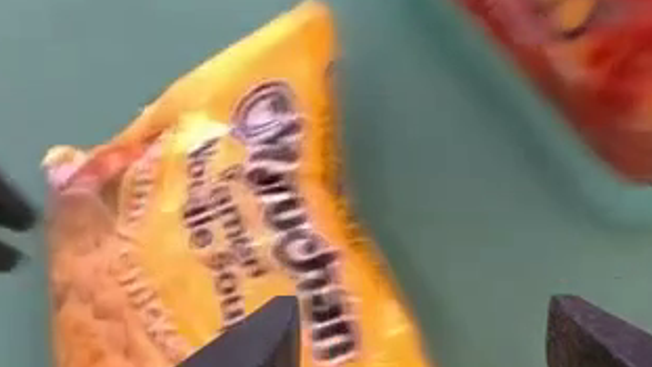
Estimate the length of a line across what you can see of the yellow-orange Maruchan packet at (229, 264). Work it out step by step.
True span ≈ 9.8 cm
Edge pixels: (54, 321), (355, 224)
Apparent span = sqrt((355 - 54)^2 + (321 - 224)^2) = 316 px
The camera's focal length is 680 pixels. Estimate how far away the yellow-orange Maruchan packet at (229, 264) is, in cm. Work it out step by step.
Distance = focal length * true span / apparent span = 680 * 9.8 / 316 = 21.1 cm
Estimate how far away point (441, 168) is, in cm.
23.6
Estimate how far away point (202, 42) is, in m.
0.27
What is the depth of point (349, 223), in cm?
19.6
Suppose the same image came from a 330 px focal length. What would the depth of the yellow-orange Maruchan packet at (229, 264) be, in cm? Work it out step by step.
Distance = focal length * true span / apparent span = 330 * 9.8 / 316 = 10.2 cm
